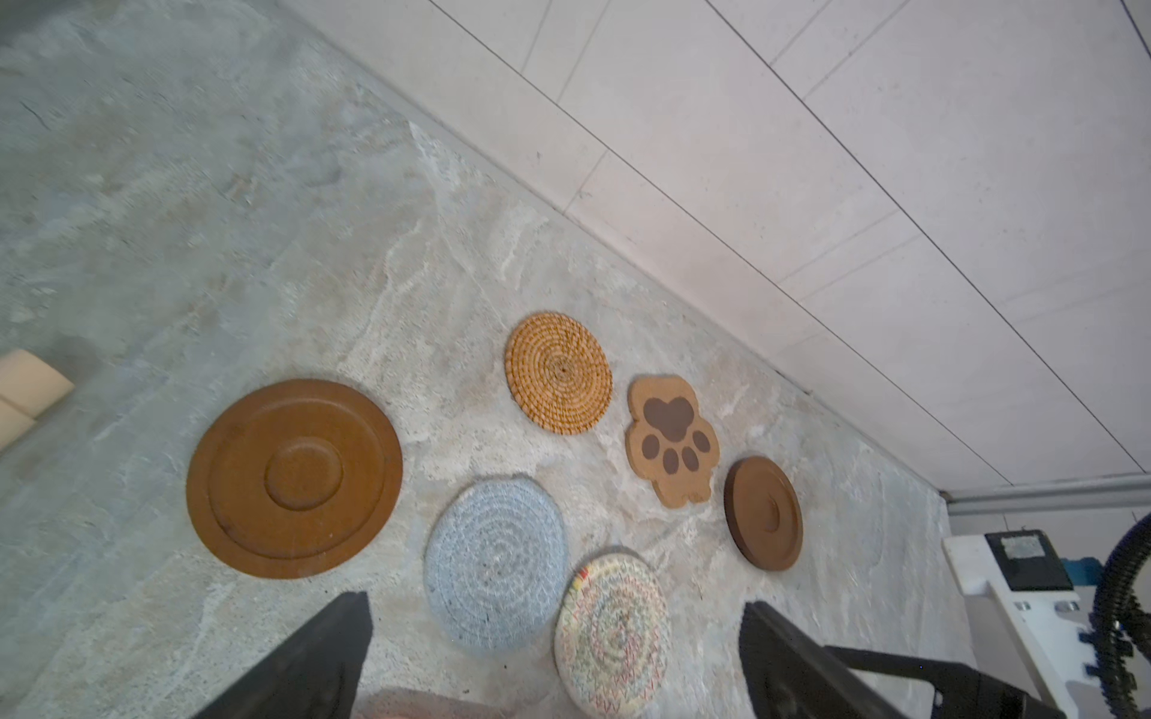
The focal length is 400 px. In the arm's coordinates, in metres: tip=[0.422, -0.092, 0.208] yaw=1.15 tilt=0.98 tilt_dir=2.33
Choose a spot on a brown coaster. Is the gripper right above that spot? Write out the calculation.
Brown coaster: at (297, 462)
Spot straight below the gripper: (397, 589)
Error right in the picture ~ -0.069 m
Error up in the picture ~ 0.068 m
Picture right, in the arm's axes = (cos(yaw), sin(yaw)) = (cos(1.15), sin(1.15)) = (0.408, 0.913)
Picture up, in the arm's axes = (-sin(yaw), cos(yaw)) = (-0.913, 0.408)
Move = error right * picture right + error up * picture up = -0.069 * (0.408, 0.913) + 0.068 * (-0.913, 0.408) = (-0.090, -0.035) m
New position = tip + move = (0.422, -0.092) + (-0.090, -0.035) = (0.332, -0.127) m
Distance to move = sqrt((-0.090)**2 + (-0.035)**2) = 0.097 m
Lined up (within 0.02 m)? 0.097 >= 0.02, so no
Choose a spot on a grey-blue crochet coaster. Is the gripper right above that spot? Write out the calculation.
Grey-blue crochet coaster: at (497, 547)
Spot straight below the gripper: (397, 589)
Error right in the picture ~ 0.063 m
Error up in the picture ~ 0.023 m
Picture right, in the arm's axes = (cos(yaw), sin(yaw)) = (cos(1.15), sin(1.15)) = (0.408, 0.913)
Picture up, in the arm's axes = (-sin(yaw), cos(yaw)) = (-0.913, 0.408)
Move = error right * picture right + error up * picture up = 0.063 * (0.408, 0.913) + 0.023 * (-0.913, 0.408) = (0.005, 0.067) m
New position = tip + move = (0.422, -0.092) + (0.005, 0.067) = (0.427, -0.025) m
Distance to move = sqrt(0.005**2 + 0.067**2) = 0.067 m
Lined up (within 0.02 m)? 0.067 >= 0.02, so no
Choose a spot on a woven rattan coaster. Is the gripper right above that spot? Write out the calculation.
Woven rattan coaster: at (557, 368)
Spot straight below the gripper: (397, 589)
Error right in the picture ~ 0.111 m
Error up in the picture ~ 0.163 m
Picture right, in the arm's axes = (cos(yaw), sin(yaw)) = (cos(1.15), sin(1.15)) = (0.408, 0.913)
Picture up, in the arm's axes = (-sin(yaw), cos(yaw)) = (-0.913, 0.408)
Move = error right * picture right + error up * picture up = 0.111 * (0.408, 0.913) + 0.163 * (-0.913, 0.408) = (-0.104, 0.168) m
New position = tip + move = (0.422, -0.092) + (-0.104, 0.168) = (0.318, 0.076) m
Distance to move = sqrt((-0.104)**2 + 0.168**2) = 0.198 m
Lined up (within 0.02 m)? 0.198 >= 0.02, so no
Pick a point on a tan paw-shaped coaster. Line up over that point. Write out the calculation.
Tan paw-shaped coaster: at (673, 445)
Spot straight below the gripper: (397, 589)
Error right in the picture ~ 0.239 m
Error up in the picture ~ 0.111 m
Picture right, in the arm's axes = (cos(yaw), sin(yaw)) = (cos(1.15), sin(1.15)) = (0.408, 0.913)
Picture up, in the arm's axes = (-sin(yaw), cos(yaw)) = (-0.913, 0.408)
Move = error right * picture right + error up * picture up = 0.239 * (0.408, 0.913) + 0.111 * (-0.913, 0.408) = (-0.004, 0.263) m
New position = tip + move = (0.422, -0.092) + (-0.004, 0.263) = (0.418, 0.171) m
Distance to move = sqrt((-0.004)**2 + 0.263**2) = 0.263 m
Lined up already (within 0.02 m)? 0.263 >= 0.02, so no
